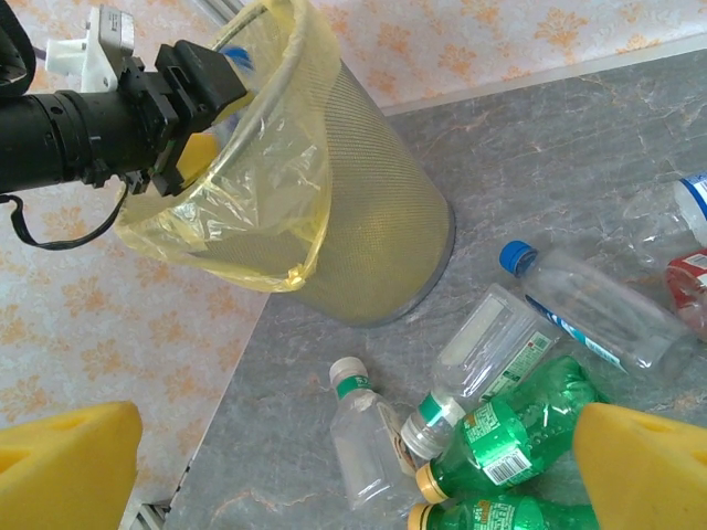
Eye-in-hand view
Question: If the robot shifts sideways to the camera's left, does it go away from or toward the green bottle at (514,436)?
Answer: away from

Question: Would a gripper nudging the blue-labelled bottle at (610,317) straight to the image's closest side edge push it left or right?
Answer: right

